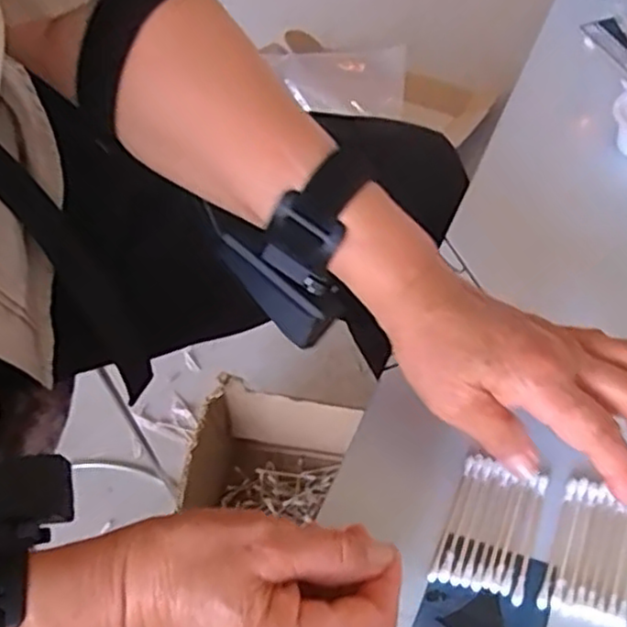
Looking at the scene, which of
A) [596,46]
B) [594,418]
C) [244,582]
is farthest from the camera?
[596,46]

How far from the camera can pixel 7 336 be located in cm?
35.2

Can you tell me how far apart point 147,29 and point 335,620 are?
0.851 feet

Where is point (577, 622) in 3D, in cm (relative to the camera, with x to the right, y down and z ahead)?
(12.7, 14.8, 30.4)

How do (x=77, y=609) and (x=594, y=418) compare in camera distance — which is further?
(x=594, y=418)

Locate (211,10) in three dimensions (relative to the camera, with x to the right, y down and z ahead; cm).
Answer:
(-4.4, -13.3, 33.5)

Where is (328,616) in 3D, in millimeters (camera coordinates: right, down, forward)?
(6, 115, 249)

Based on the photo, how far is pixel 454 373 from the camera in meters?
0.309

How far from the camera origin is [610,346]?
12.64 inches

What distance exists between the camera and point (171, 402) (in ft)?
3.058

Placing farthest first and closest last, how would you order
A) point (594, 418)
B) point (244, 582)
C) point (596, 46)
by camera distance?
point (596, 46) → point (594, 418) → point (244, 582)

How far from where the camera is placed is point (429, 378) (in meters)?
0.319

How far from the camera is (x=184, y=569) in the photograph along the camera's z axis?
25.6cm

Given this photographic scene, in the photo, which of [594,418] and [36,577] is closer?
[36,577]

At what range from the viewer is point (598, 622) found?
0.303 metres

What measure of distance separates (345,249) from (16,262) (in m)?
0.163

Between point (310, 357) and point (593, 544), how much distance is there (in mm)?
668

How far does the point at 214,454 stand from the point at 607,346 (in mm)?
577

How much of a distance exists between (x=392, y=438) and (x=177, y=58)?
0.691 feet

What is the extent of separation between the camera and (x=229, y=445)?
0.827 meters

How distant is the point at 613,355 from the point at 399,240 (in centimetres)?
11.6

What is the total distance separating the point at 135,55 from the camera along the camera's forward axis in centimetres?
32.5
